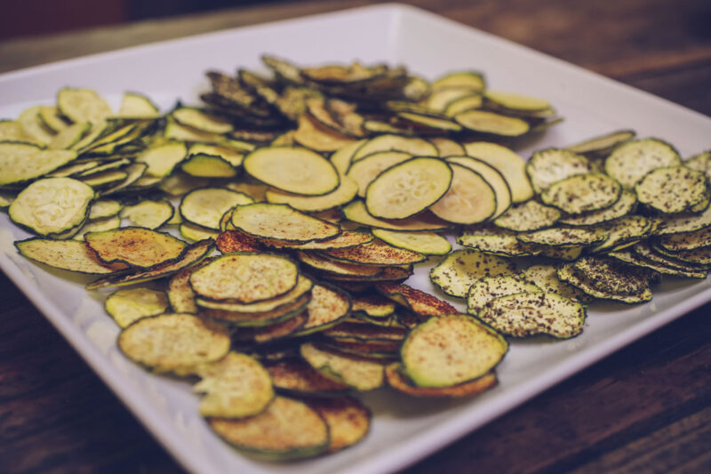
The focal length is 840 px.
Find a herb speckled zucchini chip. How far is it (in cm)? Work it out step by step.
Location: (277, 431)
Opposite edges: (213, 430), (327, 431)
Size in the image = sqrt((327 - 213)^2 + (431 - 430)^2) = 114 px
Physical size ≈ 4.3 cm
Depth = focal length * physical size / size in the image = 840 * 4.3 / 114 = 31.7 cm
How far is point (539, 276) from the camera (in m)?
0.425
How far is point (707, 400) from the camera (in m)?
0.370
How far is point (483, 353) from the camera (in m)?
0.353
